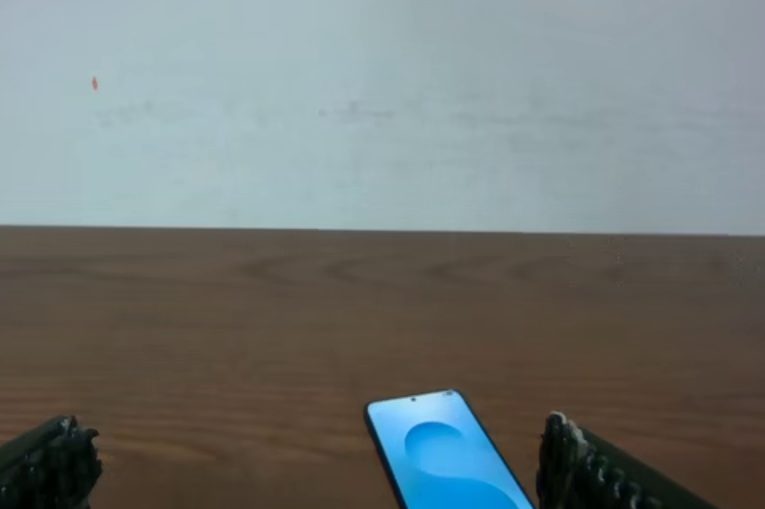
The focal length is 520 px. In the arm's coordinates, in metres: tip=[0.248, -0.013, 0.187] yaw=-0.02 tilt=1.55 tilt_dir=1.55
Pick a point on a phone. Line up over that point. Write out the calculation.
Phone: at (466, 506)
Spot straight below the gripper: below the picture
Offset right in the picture ≈ 0.089 m
Offset up in the picture ≈ 0.133 m
Picture right, in the arm's axes = (cos(yaw), sin(yaw)) = (cos(-0.02), sin(-0.02)) = (1.000, -0.020)
Picture up, in the arm's axes = (-sin(yaw), cos(yaw)) = (0.020, 1.000)
Move = offset right × picture right + offset up × picture up = 0.089 × (1.000, -0.020) + 0.133 × (0.020, 1.000) = (0.092, 0.131) m
Target = tip + move = (0.248, -0.013) + (0.092, 0.131) = (0.340, 0.118) m
Distance to move = √(0.092² + 0.131²) = 0.160 m
Lined up before moving (within 0.02 m)? 0.160 ≥ 0.02, so no
